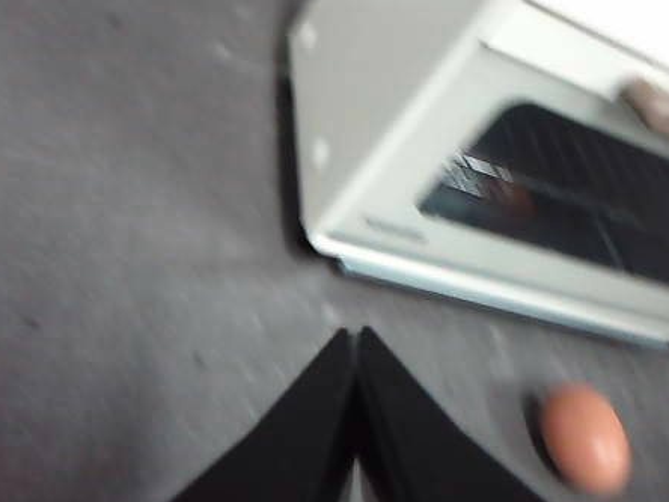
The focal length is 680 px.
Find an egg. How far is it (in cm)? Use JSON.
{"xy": [583, 437], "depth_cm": 37.6}
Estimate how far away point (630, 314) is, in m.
0.465
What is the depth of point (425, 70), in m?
0.301
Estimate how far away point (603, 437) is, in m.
0.377
